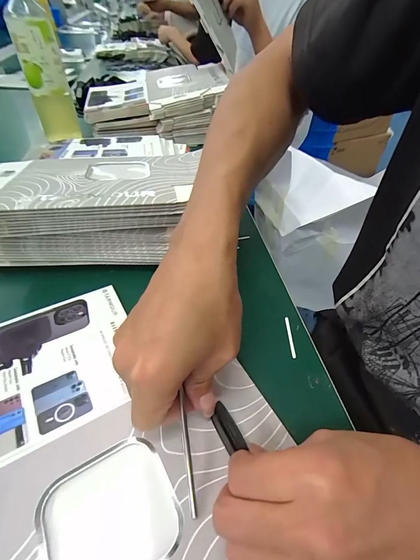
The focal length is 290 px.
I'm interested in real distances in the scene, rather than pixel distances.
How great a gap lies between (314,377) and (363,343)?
8.7 centimetres

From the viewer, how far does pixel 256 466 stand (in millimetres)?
139

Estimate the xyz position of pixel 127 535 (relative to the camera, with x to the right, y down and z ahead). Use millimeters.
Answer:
(-45, 142, 162)

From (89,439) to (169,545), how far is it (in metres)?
0.080

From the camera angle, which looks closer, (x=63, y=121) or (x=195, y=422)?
(x=195, y=422)

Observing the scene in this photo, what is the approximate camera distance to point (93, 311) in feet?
0.895

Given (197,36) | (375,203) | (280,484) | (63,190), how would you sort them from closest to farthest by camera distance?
(280,484)
(375,203)
(63,190)
(197,36)

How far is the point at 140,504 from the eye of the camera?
0.172 metres

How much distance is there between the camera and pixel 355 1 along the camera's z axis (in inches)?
7.41

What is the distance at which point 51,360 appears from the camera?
238 mm

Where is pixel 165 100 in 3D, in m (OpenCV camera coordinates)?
(-0.077, -0.316, 0.525)

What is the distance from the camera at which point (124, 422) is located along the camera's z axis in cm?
20.5

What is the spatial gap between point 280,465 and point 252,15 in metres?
0.839

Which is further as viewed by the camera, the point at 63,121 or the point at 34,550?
the point at 63,121

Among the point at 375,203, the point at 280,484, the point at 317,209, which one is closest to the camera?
the point at 280,484

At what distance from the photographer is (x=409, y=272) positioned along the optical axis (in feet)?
0.668

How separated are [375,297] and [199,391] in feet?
0.580

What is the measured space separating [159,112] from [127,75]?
61.6cm

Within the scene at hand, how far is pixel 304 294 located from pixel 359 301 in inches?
22.19

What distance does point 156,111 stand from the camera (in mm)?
521

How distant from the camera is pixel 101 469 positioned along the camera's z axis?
185 millimetres

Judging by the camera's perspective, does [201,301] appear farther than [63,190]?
No

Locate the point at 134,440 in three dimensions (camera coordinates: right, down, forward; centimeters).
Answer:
(-5.0, 10.8, 19.6)
